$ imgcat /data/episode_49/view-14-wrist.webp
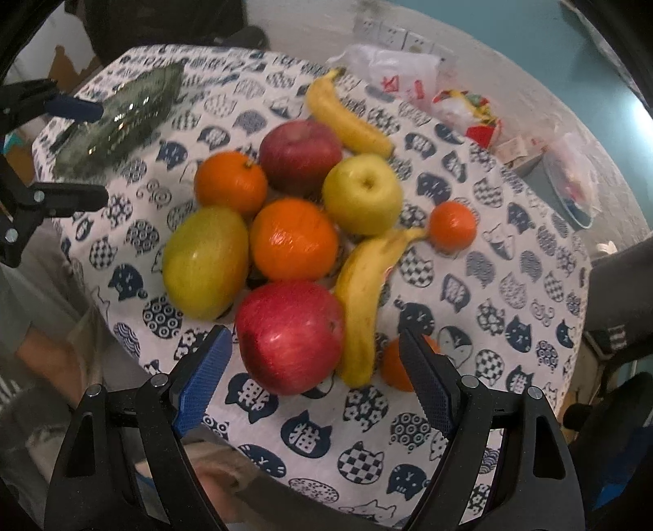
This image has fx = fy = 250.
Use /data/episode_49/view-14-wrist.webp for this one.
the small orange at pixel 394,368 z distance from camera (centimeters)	16
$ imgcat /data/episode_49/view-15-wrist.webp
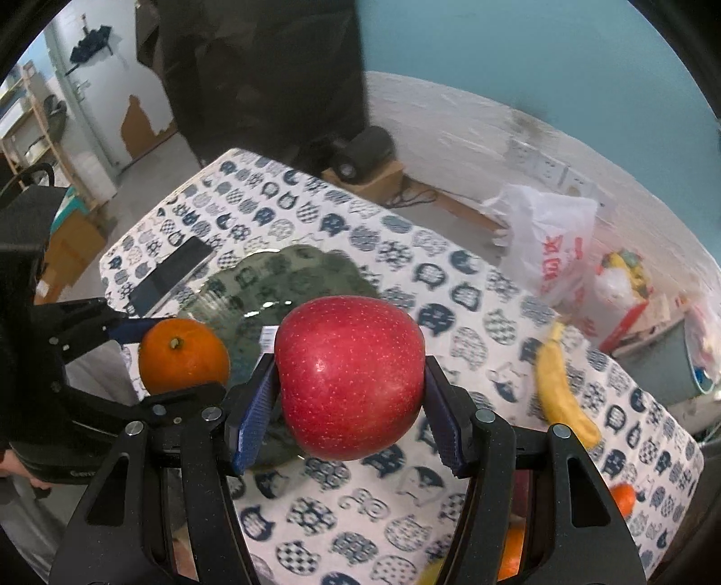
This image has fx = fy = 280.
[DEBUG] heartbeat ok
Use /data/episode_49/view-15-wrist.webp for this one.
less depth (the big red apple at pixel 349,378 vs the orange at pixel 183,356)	big red apple
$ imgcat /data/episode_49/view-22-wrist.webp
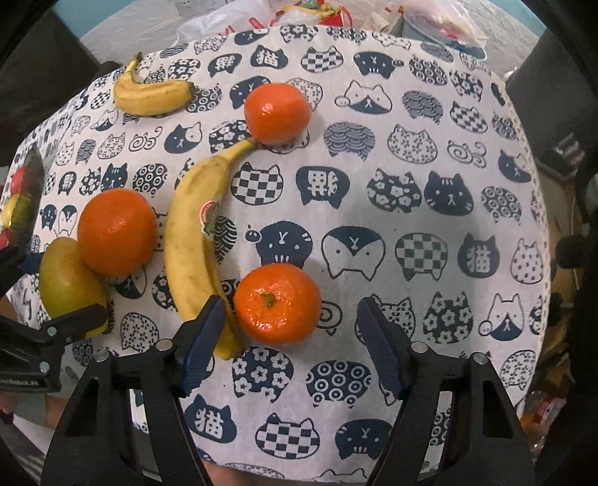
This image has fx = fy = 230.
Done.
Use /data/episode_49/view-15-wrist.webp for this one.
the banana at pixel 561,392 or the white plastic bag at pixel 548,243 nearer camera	banana
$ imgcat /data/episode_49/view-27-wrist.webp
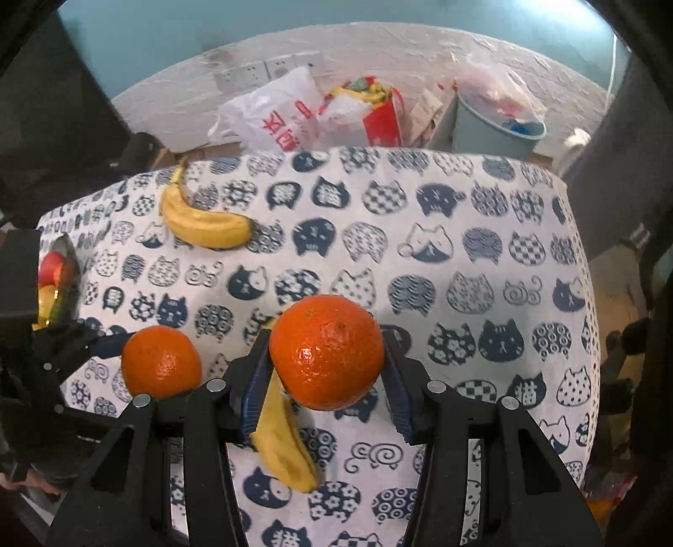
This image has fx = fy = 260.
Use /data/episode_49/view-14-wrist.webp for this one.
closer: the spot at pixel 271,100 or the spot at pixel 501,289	spot at pixel 501,289
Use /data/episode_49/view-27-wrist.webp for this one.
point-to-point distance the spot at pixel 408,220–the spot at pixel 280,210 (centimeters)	12
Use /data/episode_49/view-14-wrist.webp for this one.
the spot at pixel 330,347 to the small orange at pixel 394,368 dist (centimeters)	6
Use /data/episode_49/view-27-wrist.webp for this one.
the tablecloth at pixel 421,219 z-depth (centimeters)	22
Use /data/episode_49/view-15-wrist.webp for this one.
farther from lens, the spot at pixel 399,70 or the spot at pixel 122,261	spot at pixel 399,70
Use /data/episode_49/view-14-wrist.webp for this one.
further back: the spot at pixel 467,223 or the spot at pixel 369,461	spot at pixel 467,223
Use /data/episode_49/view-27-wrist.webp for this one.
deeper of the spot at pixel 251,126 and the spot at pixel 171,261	spot at pixel 251,126
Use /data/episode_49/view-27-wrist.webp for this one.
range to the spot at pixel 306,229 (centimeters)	24
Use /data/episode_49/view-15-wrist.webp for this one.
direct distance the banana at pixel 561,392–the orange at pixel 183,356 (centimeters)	31
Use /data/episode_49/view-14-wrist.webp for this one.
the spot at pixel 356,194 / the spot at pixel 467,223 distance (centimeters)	11
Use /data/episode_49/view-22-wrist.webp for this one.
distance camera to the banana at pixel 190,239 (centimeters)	13
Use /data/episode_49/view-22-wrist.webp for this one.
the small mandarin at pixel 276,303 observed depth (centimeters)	11
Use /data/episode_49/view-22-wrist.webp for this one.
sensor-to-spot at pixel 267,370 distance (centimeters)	13
